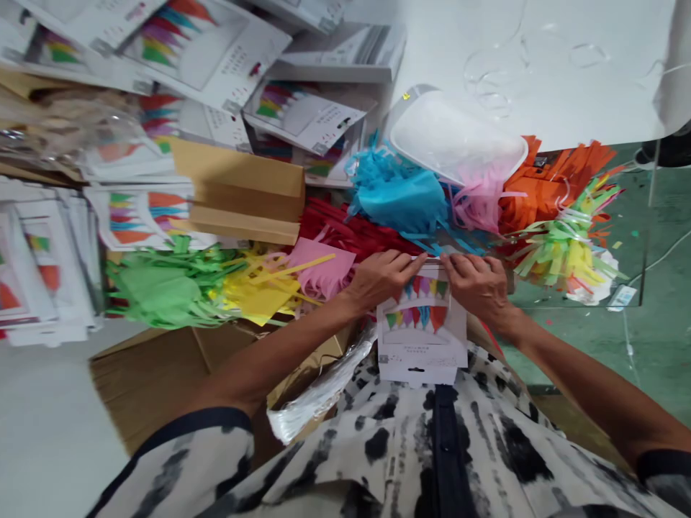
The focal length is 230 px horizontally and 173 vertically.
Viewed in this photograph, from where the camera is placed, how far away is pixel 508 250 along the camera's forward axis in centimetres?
33.7

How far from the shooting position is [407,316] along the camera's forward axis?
0.418 metres

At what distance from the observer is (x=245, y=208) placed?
0.441m

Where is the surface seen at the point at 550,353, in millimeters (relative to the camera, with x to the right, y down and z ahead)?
(259, 161, 236)

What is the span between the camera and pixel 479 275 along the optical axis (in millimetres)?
299

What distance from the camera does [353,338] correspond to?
2.905 feet

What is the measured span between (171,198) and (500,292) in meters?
0.596

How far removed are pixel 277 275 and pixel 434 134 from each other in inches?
16.03

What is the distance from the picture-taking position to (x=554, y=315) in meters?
1.091

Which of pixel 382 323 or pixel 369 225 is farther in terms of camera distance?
pixel 382 323

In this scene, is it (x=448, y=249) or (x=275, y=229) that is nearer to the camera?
(x=448, y=249)

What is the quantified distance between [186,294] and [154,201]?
221 mm

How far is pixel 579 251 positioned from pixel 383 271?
0.988ft

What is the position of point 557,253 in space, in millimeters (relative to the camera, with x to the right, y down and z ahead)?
(313, -12, 275)

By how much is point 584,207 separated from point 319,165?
1.392ft

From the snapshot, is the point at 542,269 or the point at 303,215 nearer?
the point at 542,269

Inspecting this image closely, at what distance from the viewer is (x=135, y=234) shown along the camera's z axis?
520 millimetres

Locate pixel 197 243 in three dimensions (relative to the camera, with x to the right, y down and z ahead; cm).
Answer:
(-26.2, -3.7, 49.2)

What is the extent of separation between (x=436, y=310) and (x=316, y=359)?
49.2cm

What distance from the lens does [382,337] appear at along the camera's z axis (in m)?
0.437

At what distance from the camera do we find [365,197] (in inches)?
13.49
